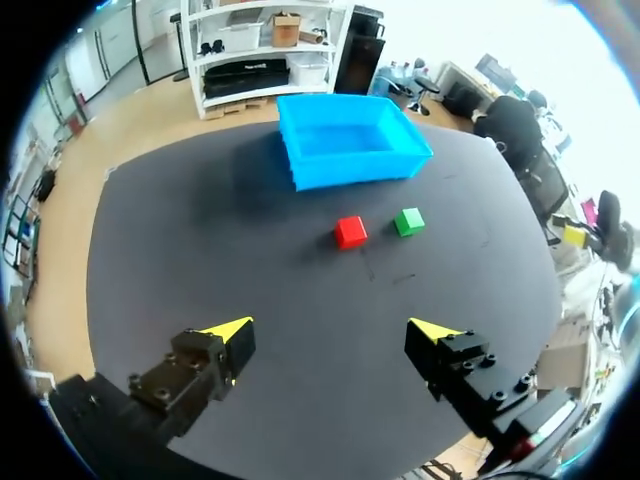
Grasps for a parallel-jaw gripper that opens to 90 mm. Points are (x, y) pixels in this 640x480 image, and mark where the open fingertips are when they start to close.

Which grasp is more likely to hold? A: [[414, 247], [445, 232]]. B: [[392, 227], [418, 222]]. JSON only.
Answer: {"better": "B", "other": "misses"}

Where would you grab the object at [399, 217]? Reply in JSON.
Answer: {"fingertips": [[400, 204], [414, 247]]}

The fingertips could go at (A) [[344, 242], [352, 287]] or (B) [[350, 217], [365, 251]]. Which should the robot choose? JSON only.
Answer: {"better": "B", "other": "finger_hits_object"}

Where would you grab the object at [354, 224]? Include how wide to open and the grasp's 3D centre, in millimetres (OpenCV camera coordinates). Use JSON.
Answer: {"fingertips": [[319, 236], [374, 233]], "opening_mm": 78, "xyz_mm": [25, -13, 280]}

